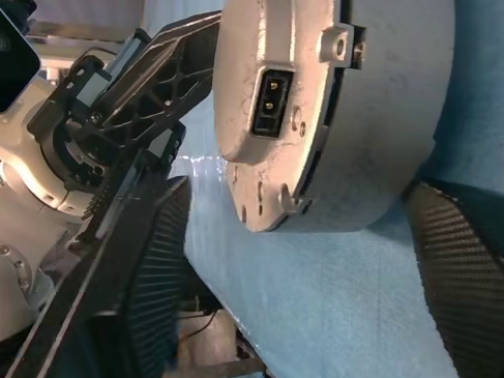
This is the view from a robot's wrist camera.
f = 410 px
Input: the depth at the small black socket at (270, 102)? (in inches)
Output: Approximately 3.8 inches.
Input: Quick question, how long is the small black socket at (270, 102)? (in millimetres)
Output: 17 millimetres end to end.
